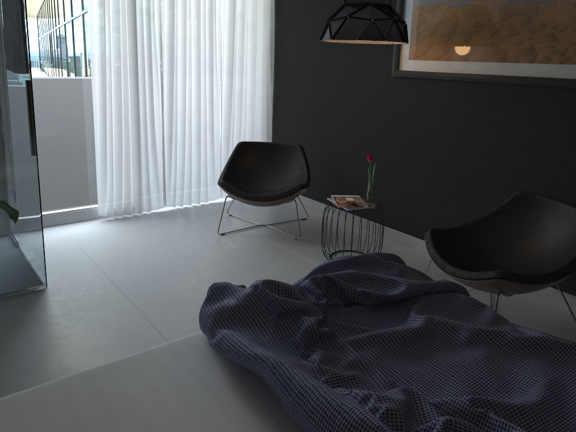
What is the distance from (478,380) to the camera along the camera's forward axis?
60.6 inches

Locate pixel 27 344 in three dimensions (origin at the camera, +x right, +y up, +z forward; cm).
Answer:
(-130, -64, 257)

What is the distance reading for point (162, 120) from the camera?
450 centimetres

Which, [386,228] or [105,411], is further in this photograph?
[386,228]

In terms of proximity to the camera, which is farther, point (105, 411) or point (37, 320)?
point (37, 320)

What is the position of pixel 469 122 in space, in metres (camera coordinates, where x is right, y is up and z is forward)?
(1.26, 0.65, 3.43)

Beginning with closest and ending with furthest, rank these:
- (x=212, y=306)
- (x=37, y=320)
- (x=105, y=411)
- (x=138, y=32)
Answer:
(x=105, y=411)
(x=212, y=306)
(x=37, y=320)
(x=138, y=32)

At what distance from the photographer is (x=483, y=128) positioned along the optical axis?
132 inches

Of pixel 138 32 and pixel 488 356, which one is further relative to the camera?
pixel 138 32

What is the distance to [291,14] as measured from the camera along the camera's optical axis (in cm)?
472

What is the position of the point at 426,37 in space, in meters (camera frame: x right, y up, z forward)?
(1.01, 1.30, 3.56)

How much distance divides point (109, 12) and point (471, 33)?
2819mm

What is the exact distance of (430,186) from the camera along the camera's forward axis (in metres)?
3.78

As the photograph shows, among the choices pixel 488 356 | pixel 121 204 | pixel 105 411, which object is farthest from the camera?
pixel 121 204

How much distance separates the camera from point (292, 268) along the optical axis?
3579 millimetres

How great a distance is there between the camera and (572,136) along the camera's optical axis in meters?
2.91

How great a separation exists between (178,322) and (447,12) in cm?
270

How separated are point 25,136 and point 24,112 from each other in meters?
0.14

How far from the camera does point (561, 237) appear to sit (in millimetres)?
2848

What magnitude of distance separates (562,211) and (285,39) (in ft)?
10.1

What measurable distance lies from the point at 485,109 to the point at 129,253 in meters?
2.72

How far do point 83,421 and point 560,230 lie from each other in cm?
261

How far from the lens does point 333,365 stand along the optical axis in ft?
5.13
